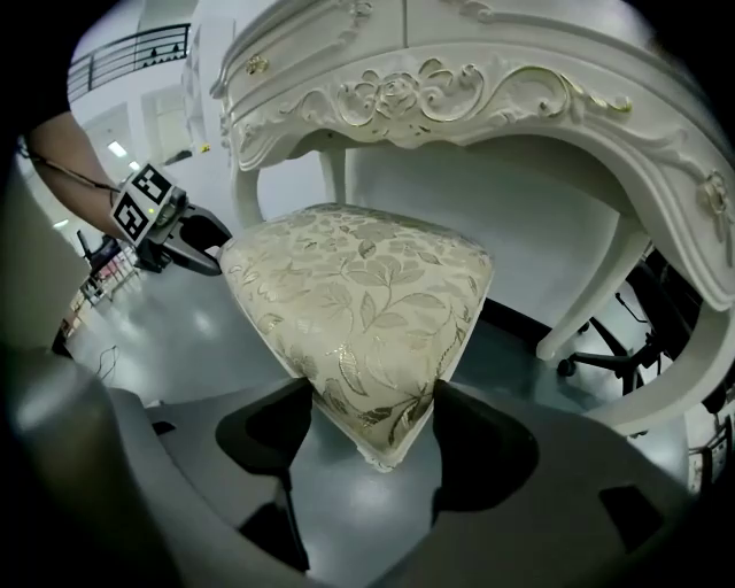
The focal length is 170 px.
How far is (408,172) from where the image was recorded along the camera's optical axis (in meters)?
0.50

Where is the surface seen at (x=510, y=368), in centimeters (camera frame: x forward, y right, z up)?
(47.8, 48.4, -25.3)

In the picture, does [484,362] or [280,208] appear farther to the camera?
[280,208]

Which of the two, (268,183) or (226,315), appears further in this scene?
(268,183)

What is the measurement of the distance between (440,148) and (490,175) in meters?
0.16

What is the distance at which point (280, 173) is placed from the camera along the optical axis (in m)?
0.91

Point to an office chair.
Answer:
(596, 356)

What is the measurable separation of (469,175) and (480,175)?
0.108 ft

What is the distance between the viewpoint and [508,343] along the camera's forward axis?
0.54 meters

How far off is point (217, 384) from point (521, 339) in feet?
3.67

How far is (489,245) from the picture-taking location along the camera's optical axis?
18.94 inches

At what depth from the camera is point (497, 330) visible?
0.59m

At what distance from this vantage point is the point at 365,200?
0.66m

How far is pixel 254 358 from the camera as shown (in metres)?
0.50

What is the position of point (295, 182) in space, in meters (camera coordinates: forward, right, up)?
(0.872, -0.432, 0.658)

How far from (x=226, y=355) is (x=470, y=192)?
3.193ft

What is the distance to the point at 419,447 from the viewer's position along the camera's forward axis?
35.0 centimetres

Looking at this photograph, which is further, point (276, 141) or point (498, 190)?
point (498, 190)
